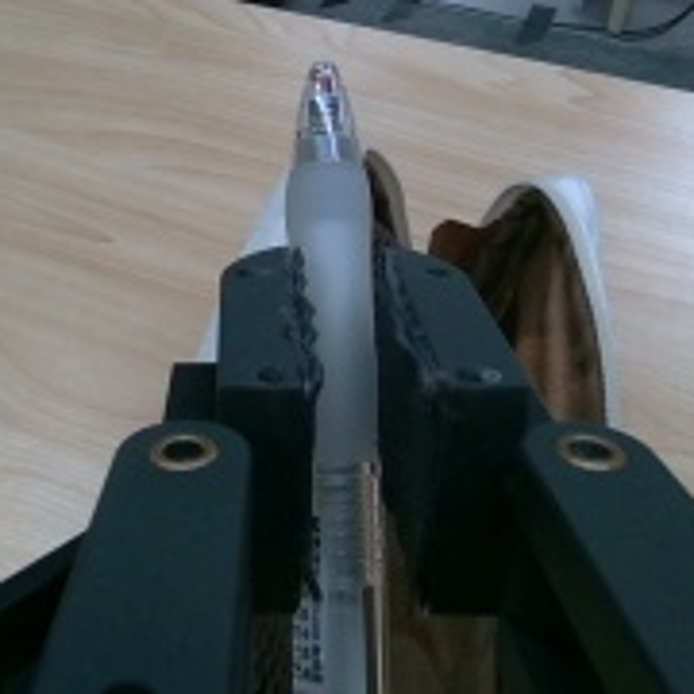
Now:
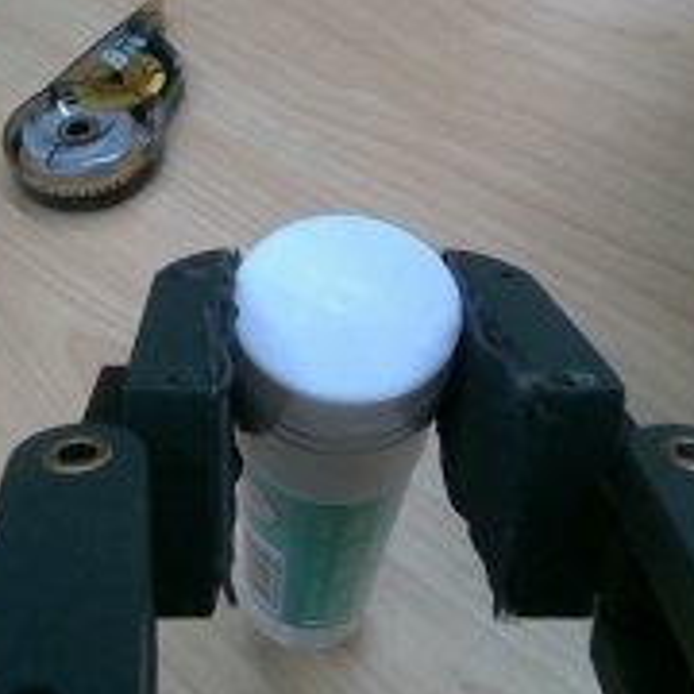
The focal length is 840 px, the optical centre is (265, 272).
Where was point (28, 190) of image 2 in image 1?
out of view
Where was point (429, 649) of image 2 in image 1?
out of view
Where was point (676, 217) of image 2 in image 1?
hidden
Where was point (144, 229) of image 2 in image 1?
out of view
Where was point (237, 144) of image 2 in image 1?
out of view
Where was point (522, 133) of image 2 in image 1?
hidden
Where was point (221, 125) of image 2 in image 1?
out of view
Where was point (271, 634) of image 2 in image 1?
out of view
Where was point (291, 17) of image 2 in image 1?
out of view
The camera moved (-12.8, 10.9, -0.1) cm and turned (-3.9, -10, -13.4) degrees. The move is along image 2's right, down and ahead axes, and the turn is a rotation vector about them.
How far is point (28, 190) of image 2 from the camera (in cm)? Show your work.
Same point in image 1: out of view, so can't triangulate
Estimated depth ≈ 26.4 cm
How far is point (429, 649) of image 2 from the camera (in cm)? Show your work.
Same point in image 1: out of view, so can't triangulate
Estimated depth ≈ 17.0 cm
